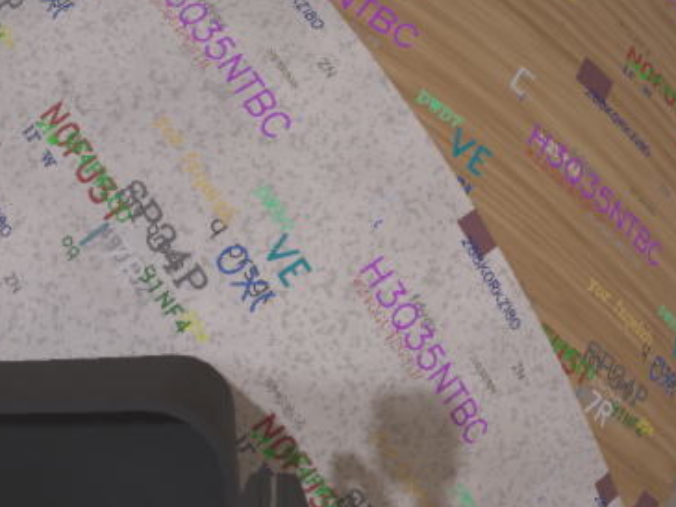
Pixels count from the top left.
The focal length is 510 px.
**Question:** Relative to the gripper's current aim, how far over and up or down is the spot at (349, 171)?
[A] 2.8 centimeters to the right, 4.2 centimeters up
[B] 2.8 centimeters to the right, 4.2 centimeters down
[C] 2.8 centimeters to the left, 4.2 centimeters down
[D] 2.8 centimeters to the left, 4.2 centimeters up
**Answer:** A

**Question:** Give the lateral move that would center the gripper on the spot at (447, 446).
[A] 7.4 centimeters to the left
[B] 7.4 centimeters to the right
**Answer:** B

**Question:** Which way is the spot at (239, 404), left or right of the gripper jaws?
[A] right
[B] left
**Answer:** B

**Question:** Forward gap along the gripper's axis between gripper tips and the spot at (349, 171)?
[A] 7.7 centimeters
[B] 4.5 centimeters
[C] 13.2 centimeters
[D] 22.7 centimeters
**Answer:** C

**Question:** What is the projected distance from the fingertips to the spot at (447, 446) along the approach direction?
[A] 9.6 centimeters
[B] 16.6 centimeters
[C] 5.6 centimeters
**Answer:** A

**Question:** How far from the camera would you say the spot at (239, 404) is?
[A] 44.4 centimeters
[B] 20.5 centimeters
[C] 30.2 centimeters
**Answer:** B

